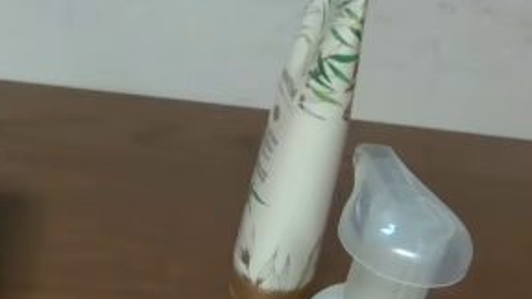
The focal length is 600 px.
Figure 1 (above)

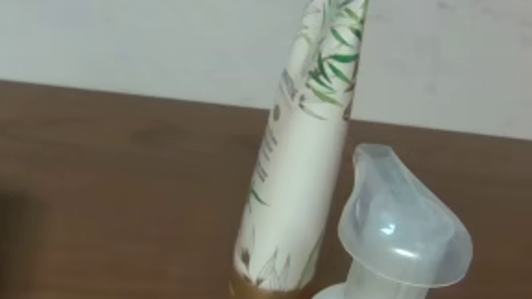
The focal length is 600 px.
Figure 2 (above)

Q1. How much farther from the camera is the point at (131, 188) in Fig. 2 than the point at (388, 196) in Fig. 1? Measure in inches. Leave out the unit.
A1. 11.2

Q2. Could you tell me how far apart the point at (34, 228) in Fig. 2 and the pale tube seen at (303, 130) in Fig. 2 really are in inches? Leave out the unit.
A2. 8.1

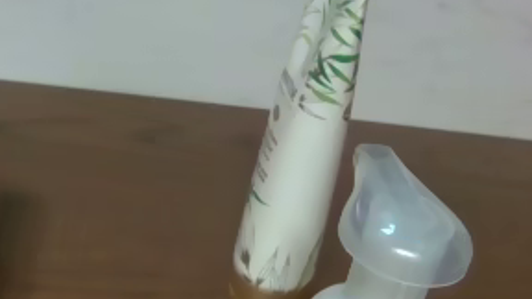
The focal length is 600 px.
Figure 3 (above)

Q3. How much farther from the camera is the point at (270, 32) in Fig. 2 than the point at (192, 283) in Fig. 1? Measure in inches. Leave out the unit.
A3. 9.0

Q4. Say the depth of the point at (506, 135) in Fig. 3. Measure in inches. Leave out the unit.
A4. 27.1

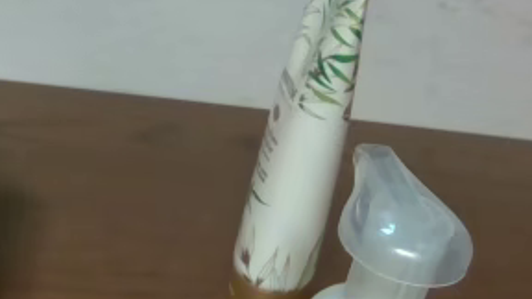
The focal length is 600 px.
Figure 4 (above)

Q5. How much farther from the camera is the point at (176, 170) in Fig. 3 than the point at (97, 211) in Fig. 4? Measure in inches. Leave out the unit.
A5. 2.8

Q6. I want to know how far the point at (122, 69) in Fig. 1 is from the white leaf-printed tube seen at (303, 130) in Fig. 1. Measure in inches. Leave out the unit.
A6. 13.8

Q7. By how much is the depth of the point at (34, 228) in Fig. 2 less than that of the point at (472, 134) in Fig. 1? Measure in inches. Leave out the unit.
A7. 11.6

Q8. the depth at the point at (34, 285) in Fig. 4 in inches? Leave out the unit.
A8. 13.3

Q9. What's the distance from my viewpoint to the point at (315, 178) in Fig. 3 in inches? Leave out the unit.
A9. 12.0

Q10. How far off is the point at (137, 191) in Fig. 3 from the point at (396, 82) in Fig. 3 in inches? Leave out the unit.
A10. 12.5

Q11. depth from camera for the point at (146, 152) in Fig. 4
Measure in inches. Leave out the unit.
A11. 19.9

